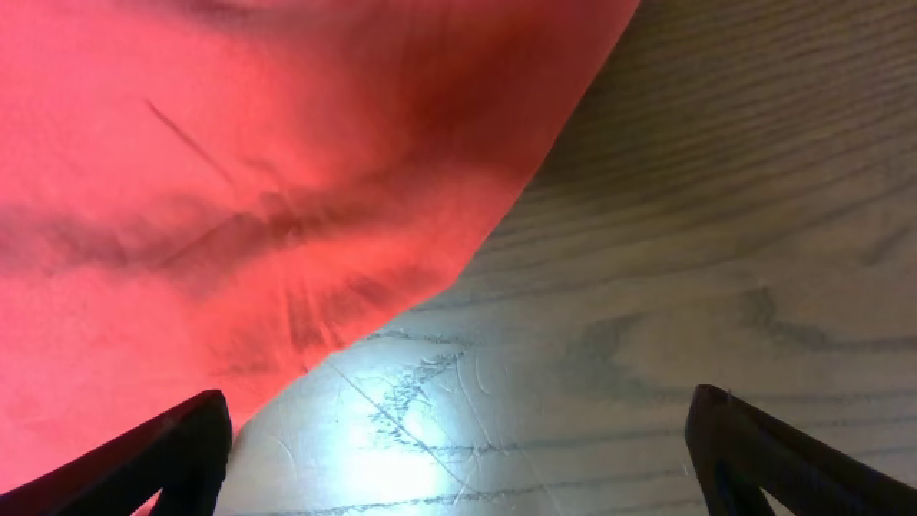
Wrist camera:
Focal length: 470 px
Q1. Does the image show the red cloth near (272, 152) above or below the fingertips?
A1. above

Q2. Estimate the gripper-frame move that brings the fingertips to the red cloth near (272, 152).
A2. left 0.075 meters, up 0.031 meters, forward 0.119 meters

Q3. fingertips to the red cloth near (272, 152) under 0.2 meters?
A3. yes

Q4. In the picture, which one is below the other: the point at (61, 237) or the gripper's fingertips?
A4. the gripper's fingertips

